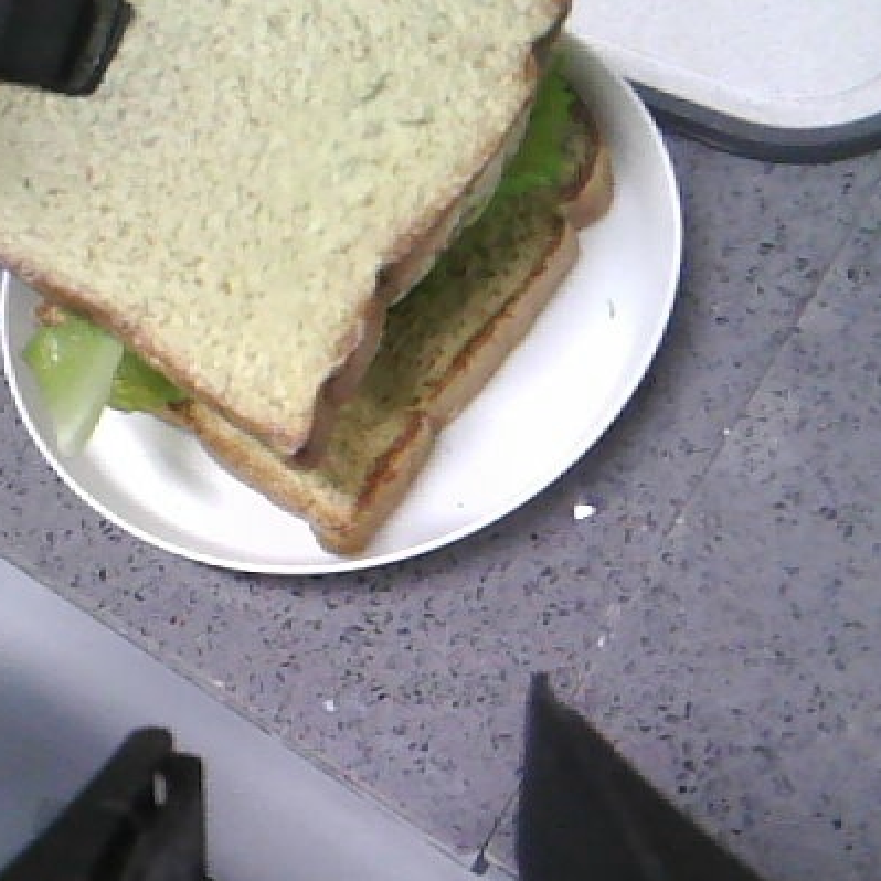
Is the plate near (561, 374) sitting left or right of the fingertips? right
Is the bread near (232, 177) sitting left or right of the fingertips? left
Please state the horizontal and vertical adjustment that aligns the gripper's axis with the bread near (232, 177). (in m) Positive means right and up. [-0.026, 0.054]
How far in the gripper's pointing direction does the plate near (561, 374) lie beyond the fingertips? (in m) 0.175
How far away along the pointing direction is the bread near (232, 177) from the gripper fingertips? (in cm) 15.2
